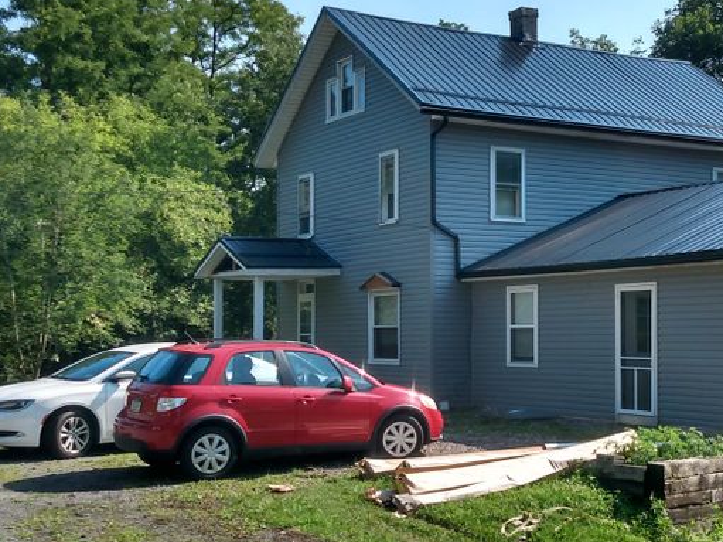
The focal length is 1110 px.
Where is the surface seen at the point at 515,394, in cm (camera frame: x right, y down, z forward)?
(290, 232, 2065)

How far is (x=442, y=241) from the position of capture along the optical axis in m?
22.2

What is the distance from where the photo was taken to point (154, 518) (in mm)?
10480

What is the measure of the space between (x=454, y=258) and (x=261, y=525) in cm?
1275

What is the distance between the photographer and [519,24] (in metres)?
26.6

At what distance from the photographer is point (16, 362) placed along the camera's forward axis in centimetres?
2428

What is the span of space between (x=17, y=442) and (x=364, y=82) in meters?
12.7

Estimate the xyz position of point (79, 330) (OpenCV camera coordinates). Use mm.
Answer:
(-5888, 1264, 24235)

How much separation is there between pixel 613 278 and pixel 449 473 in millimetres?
7817

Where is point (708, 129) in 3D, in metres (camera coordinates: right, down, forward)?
(7.97, -3.27, 24.88)

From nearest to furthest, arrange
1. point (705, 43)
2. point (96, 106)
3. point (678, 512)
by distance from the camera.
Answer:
1. point (678, 512)
2. point (96, 106)
3. point (705, 43)

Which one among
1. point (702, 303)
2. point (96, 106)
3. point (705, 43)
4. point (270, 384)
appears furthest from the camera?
point (705, 43)

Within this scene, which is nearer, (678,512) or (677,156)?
(678,512)

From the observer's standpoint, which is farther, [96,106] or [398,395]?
[96,106]

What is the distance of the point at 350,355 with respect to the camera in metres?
25.1

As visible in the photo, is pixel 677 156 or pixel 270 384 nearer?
pixel 270 384

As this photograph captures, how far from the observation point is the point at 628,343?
18142mm

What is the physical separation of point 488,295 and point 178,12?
25724 millimetres

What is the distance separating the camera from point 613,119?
23.7 m

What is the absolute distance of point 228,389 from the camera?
12.9 metres

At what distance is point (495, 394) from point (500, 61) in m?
8.09

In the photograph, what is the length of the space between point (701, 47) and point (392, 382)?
78.1ft

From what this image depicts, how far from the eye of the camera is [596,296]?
18682mm
